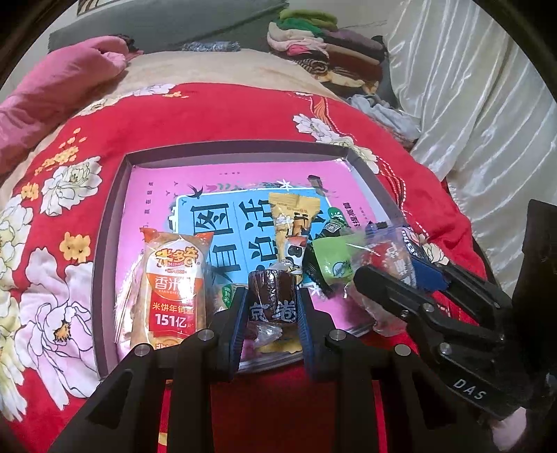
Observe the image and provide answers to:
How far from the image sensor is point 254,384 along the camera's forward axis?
0.121 meters

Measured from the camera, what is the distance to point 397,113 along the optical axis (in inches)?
41.88

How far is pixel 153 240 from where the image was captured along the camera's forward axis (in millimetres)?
115

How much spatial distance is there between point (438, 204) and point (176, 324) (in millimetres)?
413

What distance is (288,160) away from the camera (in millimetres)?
269

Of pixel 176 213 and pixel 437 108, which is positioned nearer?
pixel 176 213

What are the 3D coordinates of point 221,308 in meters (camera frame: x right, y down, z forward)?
(-0.032, 0.043, 0.124)

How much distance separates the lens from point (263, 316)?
11.2 cm

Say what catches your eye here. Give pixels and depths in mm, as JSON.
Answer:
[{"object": "green packet", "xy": [334, 261], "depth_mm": 163}, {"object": "small dark brown wrapped sweet", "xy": [272, 296], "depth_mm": 112}, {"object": "yellow packet", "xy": [294, 223], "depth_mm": 148}, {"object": "orange rice cracker pack", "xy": [173, 289], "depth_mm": 105}, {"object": "red flowered bedspread", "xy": [208, 115], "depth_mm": 324}]

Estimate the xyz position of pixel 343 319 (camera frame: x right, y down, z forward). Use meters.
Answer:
(0.059, 0.069, 0.168)

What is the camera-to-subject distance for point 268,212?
0.215 metres

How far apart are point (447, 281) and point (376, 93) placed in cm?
181.2

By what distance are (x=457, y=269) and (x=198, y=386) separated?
0.616 ft

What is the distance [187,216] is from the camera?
0.638 ft

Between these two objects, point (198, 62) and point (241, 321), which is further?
point (198, 62)

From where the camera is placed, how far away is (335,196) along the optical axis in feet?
0.829

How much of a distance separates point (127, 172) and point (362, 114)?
0.599 metres
